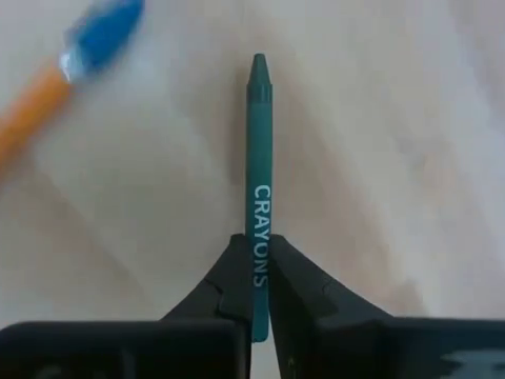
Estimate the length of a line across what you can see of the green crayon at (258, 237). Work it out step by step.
Real size ≈ 8.9 cm
Edges: (258, 54), (258, 341)
Apparent size = 341 − 54 = 287 px
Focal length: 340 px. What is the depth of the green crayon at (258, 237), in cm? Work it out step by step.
Depth = focal length × real size / apparent size = 340 × 8.9 / 287 = 10.5 cm
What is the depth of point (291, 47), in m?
0.116
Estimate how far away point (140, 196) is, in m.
0.109
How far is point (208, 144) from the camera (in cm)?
11.3
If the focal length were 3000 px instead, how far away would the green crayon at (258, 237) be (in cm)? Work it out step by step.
Depth = focal length × real size / apparent size = 3000 × 8.9 / 287 = 93.0 cm
